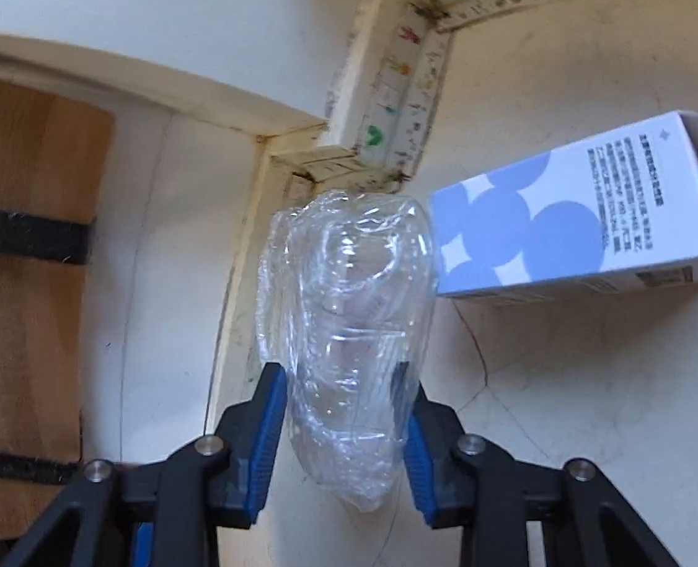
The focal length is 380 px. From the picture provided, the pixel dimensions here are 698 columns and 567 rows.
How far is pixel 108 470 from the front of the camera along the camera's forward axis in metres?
0.065

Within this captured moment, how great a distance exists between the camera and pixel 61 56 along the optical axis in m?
0.109

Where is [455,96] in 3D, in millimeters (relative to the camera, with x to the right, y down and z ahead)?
(46, -79, 144)

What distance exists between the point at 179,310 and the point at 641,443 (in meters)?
0.260

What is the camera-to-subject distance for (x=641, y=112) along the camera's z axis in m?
0.080

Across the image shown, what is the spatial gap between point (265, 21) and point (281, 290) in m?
0.130

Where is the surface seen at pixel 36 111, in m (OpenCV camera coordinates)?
(-0.163, -0.088, 0.132)

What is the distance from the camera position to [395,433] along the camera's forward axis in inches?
3.90

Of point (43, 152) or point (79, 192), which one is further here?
point (79, 192)

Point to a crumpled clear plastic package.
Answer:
(349, 294)

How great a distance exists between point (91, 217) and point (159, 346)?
0.338 ft

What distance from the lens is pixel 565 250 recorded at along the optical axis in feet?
0.221

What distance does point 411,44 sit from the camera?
0.165 m

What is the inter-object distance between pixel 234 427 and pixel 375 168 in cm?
13.4

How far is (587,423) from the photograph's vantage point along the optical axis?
87mm

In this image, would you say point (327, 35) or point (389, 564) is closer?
point (389, 564)

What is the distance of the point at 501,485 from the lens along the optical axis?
0.219ft

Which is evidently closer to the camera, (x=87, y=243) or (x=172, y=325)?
(x=87, y=243)
